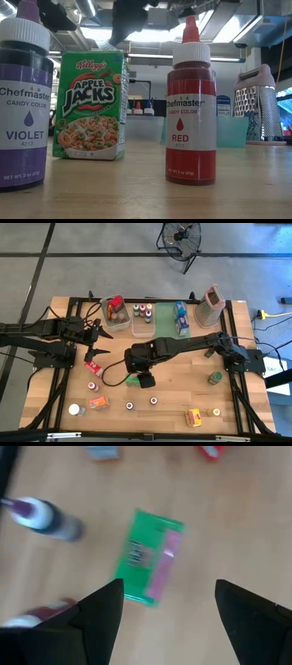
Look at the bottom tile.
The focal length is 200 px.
Moving straight along its axis, the tool tip reaches the level of the box @ x=151, y=558 after 4.2 centimeters.
Relative to my fingers, the box @ x=151, y=558 is on my left.
